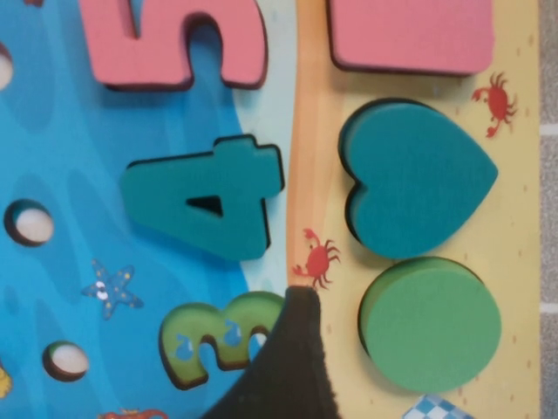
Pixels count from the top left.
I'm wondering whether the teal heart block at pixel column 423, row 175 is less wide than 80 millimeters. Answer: yes
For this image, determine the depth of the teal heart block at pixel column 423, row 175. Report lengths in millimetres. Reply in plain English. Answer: I'd estimate 120 millimeters.
